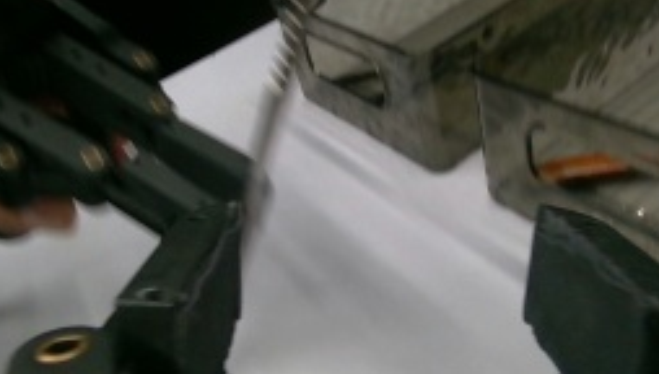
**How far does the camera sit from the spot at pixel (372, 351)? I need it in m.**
0.241m

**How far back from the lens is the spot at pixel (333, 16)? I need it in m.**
0.397m

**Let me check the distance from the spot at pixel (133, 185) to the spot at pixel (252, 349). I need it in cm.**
12.0cm

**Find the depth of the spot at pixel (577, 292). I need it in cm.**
8.6cm

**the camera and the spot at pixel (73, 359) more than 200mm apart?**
no

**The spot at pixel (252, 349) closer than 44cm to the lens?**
yes

